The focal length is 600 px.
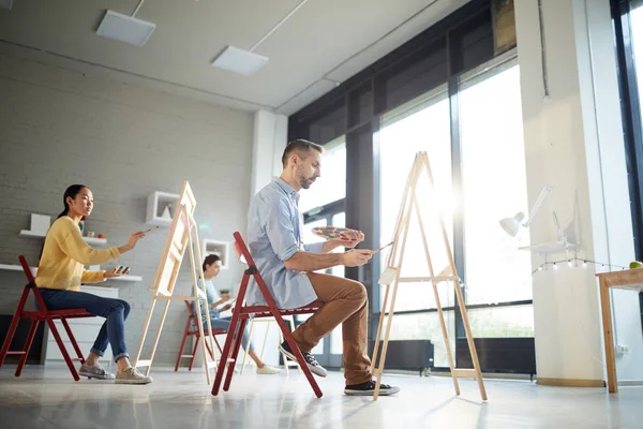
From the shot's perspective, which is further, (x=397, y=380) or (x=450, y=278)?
(x=397, y=380)

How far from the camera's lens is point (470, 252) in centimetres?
505

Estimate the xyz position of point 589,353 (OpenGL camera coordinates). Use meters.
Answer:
(1.64, -0.85, -3.65)

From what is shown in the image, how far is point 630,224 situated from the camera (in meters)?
3.93

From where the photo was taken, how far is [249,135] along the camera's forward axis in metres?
7.90

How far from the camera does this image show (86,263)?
3.56 m

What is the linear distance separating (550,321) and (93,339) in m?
4.22

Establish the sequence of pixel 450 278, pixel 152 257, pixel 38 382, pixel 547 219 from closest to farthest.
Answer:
pixel 450 278, pixel 38 382, pixel 547 219, pixel 152 257

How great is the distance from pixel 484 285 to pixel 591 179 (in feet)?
4.47

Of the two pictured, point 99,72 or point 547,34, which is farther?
point 99,72

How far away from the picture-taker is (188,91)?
288 inches

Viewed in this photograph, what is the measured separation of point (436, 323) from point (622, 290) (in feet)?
6.17

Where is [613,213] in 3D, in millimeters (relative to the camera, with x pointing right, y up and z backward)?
(1889, 3, -3857)

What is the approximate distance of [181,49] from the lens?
622cm

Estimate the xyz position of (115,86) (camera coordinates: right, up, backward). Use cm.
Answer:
(-244, 152, -706)

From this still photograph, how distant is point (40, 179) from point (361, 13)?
12.7 ft

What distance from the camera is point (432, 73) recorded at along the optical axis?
5.80 metres

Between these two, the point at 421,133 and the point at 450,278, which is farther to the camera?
the point at 421,133

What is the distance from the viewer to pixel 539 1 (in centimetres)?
435

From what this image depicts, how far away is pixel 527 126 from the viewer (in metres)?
4.31

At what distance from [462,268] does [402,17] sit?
2398mm

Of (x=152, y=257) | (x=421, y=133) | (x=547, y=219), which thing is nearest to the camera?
(x=547, y=219)

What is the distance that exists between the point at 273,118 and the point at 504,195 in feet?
12.9
